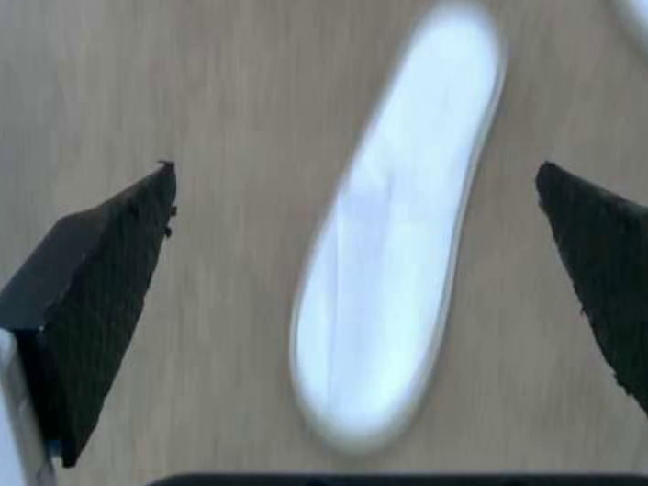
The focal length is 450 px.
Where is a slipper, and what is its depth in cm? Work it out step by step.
Location: (373, 300)
Edges: (331, 208), (458, 238)
Span in pixels = √((458 - 331)² + (238 - 208)²) = 130 px
Real span ≈ 11.8 cm
Distance from the camera = focal length × real span / span in pixels = 450 × 11.8 / 130 = 40.8 cm
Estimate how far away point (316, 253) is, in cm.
41.4
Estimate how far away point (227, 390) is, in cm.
40.4
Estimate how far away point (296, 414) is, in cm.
38.5
